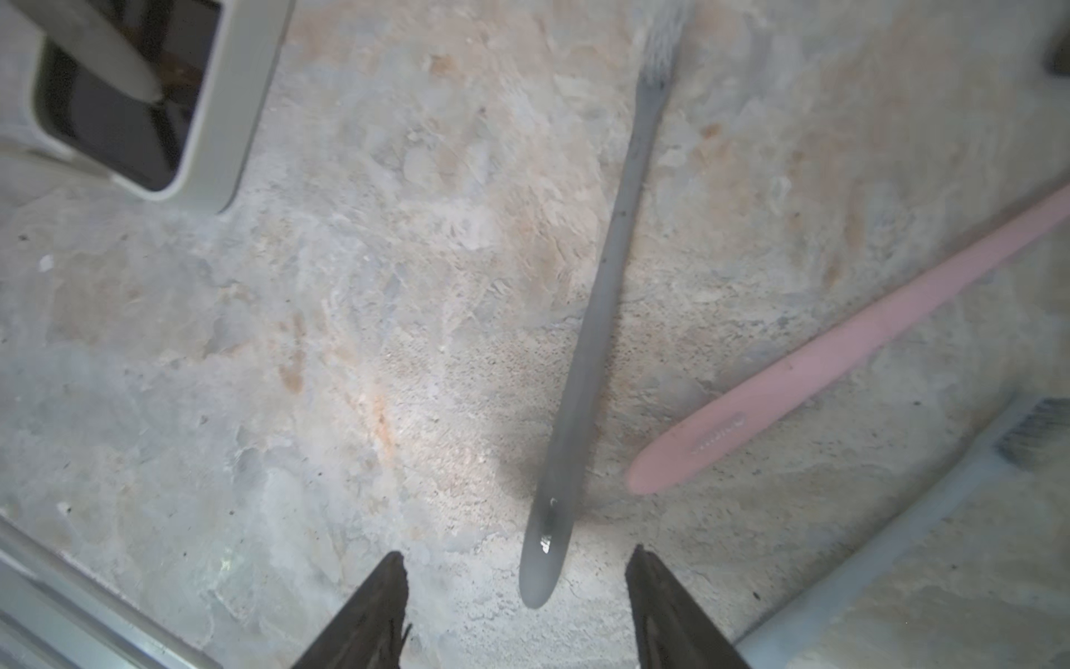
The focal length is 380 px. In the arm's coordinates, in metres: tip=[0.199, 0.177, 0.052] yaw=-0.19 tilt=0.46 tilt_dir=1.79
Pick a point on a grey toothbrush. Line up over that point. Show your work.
Grey toothbrush: at (551, 519)
Where the gripper would land: (543, 498)
Error right in the picture ≈ 0.003 m
Error up in the picture ≈ -0.006 m
Picture right, in the arm's axes = (cos(yaw), sin(yaw)) = (cos(-0.19), sin(-0.19)) = (0.982, -0.189)
Picture up, in the arm's axes = (-sin(yaw), cos(yaw)) = (0.189, 0.982)
Move = error right × picture right + error up × picture up = 0.003 × (0.982, -0.189) + (-0.006) × (0.189, 0.982) = (0.002, -0.006) m
Target = tip + move = (0.199, 0.177) + (0.002, -0.006) = (0.201, 0.171) m
Length of the move = √(0.002² + (-0.006)²) = 0.006 m
Lined up to begin with (within 0.02 m)? 0.006 < 0.02, so yes
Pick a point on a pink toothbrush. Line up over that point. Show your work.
Pink toothbrush: at (719, 428)
Where the gripper would land: (543, 498)
Error right in the picture ≈ 0.057 m
Error up in the picture ≈ 0.028 m
Picture right, in the arm's axes = (cos(yaw), sin(yaw)) = (cos(-0.19), sin(-0.19)) = (0.982, -0.189)
Picture up, in the arm's axes = (-sin(yaw), cos(yaw)) = (0.189, 0.982)
Move = error right × picture right + error up × picture up = 0.057 × (0.982, -0.189) + 0.028 × (0.189, 0.982) = (0.061, 0.017) m
Target = tip + move = (0.199, 0.177) + (0.061, 0.017) = (0.260, 0.194) m
Length of the move = √(0.061² + 0.017²) = 0.063 m
Lined up to begin with (within 0.02 m)? 0.063 ≥ 0.02, so no
